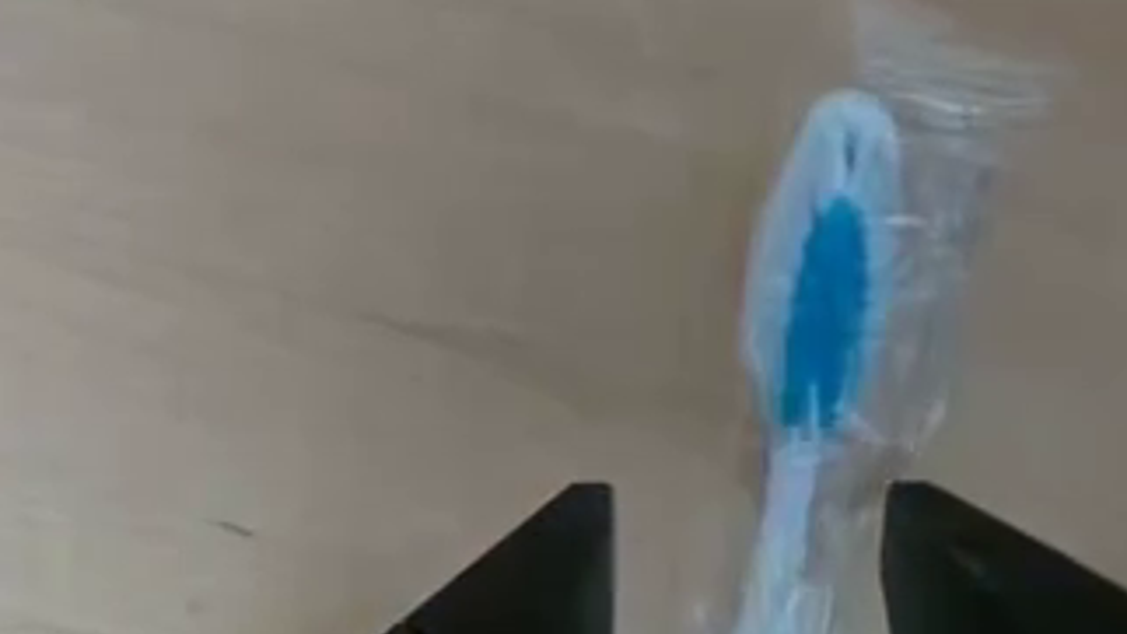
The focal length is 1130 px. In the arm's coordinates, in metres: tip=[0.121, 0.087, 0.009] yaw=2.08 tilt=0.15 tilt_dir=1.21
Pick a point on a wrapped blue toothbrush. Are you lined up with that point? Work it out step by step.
Wrapped blue toothbrush: pixel (817, 327)
Going straight down, the gripper lands at: (716, 415)
Error right in the picture: about 0.011 m
Error up in the picture: about 0.011 m
Picture right, in the arm's axes = (cos(yaw), sin(yaw)) = (cos(2.08), sin(2.08)) = (-0.487, 0.873)
Picture up, in the arm's axes = (-sin(yaw), cos(yaw)) = (-0.873, -0.487)
Move = error right * picture right + error up * picture up = 0.011 * (-0.487, 0.873) + 0.011 * (-0.873, -0.487) = (-0.015, 0.004) m
New position = tip + move = (0.121, 0.087) + (-0.015, 0.004) = (0.106, 0.091) m
Distance to move = sqrt((-0.015)^2 + 0.004^2) = 0.016 m
Lined up (within 0.02 m)? 0.016 < 0.02, so yes
